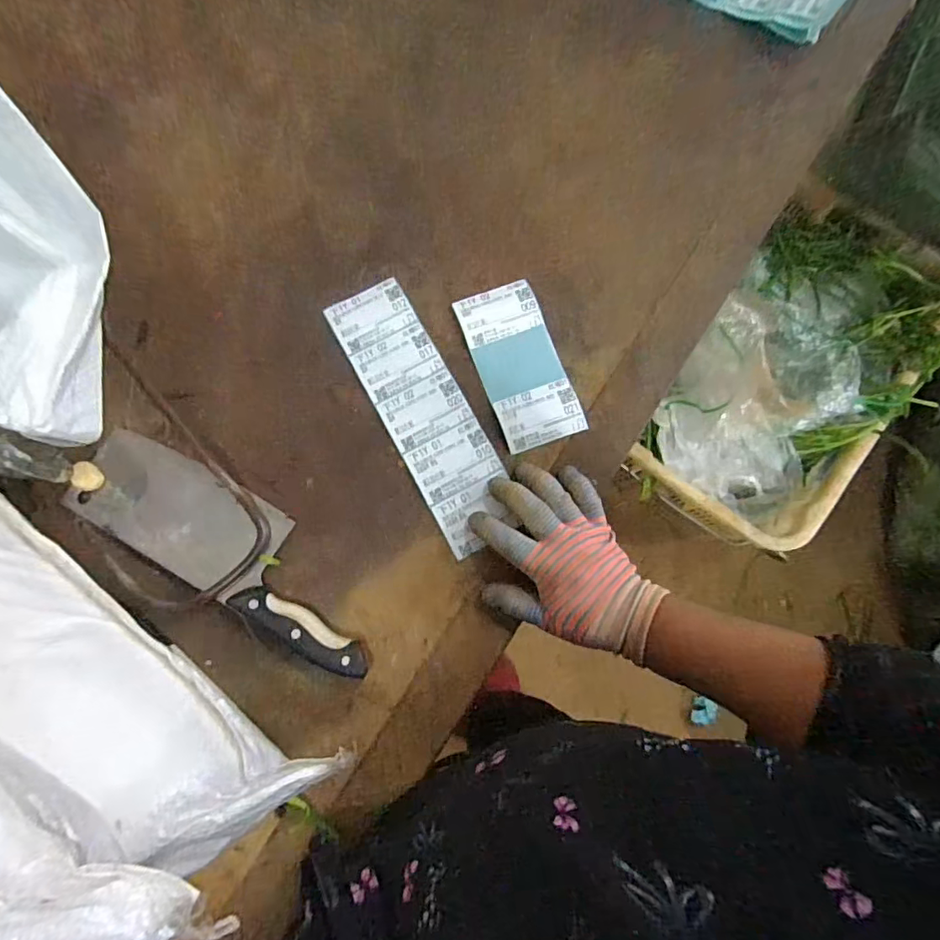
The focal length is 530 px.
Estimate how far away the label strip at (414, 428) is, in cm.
46.5
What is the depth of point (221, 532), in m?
0.423
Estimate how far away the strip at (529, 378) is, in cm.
47.4
